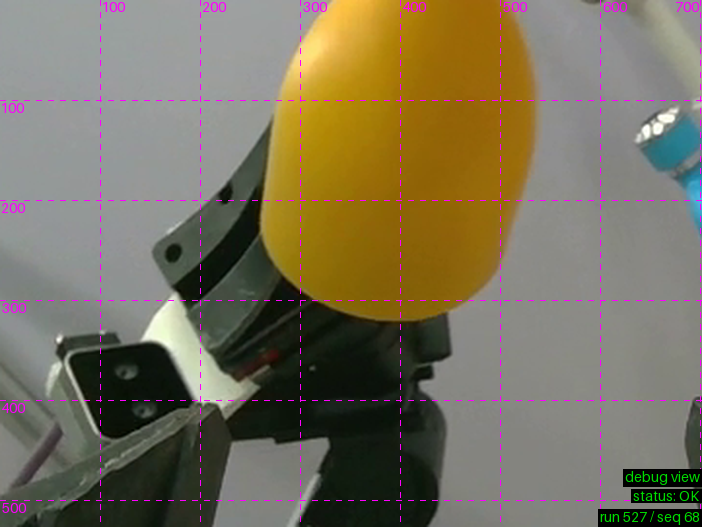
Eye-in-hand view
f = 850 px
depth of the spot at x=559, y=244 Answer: 71.2cm
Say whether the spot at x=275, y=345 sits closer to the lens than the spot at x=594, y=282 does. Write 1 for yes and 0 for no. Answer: 1
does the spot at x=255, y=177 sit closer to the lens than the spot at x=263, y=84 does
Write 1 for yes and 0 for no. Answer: 1
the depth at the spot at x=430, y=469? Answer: 41.4cm
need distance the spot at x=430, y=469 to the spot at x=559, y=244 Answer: 35.0cm
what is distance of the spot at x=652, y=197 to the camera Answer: 69.0cm
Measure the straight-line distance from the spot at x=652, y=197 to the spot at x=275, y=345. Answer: 47.2cm
